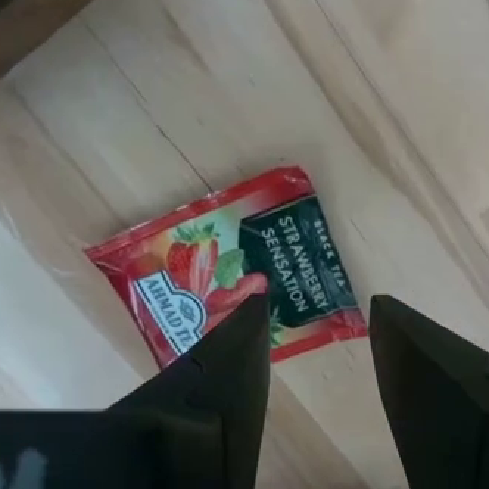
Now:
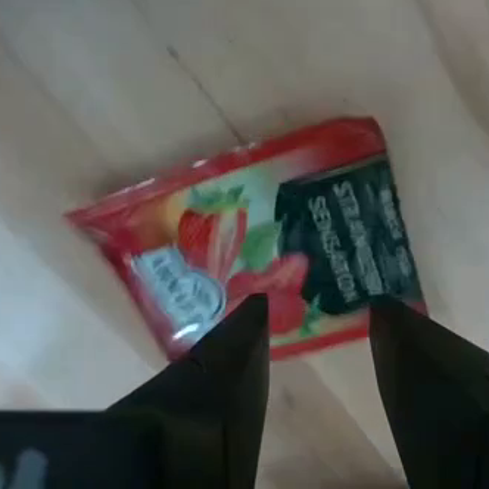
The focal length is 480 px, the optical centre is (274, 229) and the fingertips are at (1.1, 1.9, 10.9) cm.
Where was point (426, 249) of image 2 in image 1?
[354, 266]
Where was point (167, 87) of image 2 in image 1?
[157, 154]
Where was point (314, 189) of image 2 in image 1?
[265, 222]
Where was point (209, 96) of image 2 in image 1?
[186, 158]
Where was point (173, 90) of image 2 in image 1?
[161, 156]
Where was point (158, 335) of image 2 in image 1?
[153, 348]
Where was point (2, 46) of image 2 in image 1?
[44, 133]
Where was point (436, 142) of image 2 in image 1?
[350, 183]
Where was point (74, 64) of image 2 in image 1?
[93, 141]
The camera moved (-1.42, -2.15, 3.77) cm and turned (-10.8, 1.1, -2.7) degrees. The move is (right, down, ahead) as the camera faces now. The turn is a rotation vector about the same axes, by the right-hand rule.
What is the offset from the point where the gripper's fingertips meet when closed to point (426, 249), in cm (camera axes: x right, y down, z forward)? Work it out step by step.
In image 1: (354, 266)
Lens distortion: small
Without the rotation = (354, 266) rotated by (10.8, -1.1, 2.7) degrees = (345, 179)
Disparity in x = 345 - 426 = -81 px
Pixels from centre = 345 - 274 = 71 px
Depth = (focal length * move right - pixels from centre * move ahead) / disparity = (480 * (-1.42) - 71 * 3.77) / (-81) = (-681.6 - 267.67) / (-81) = -949.27 / (-81) = 11.7 cm
Right of the camera = (x - centre x) * depth / focal length = (426 - 274) * 11.7 / 480 = 3.7 cm
Down from the camera = (y - centre y) * depth / focal length = (249 - 229) * 11.7 / 480 = 0.5 cm
From the fingertips = (right, down, depth) - fingertips = (3.7, 0.5, 11.7) - (1.1, 1.9, 10.9) = (2.6, -1.4, 0.8) cm
Between the fingers? maybe
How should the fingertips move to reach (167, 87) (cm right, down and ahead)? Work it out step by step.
In image 1: (157, 154)
Lens distortion: small
Without the rotation = (157, 154) rotated by (10.8, -1.1, 2.7) degrees = (147, 51)
Disparity in y = 51 - 87 = -36 px
Pixels from centre = 51 - 229 = -178 px
Depth = (focal length * move down - pixels from centre * move ahead) / disparity = (480 * (-2.15) - (-178) * 3.77) / (-36) = (-1032 - (-671.06)) / (-36) = -360.94 / (-36) = 10.0 cm
Right of the camera = (x - centre x) * depth / focal length = (167 - 274) * 10.0 / 480 = -2.2 cm
Down from the camera = (y - centre y) * depth / focal length = (87 - 229) * 10.0 / 480 = -3.0 cm
From the fingertips = (right, down, depth) - fingertips = (-2.2, -3.0, 10.0) - (1.1, 1.9, 10.9) = (-3.3, -4.9, -0.9) cm
Between the fingers? no
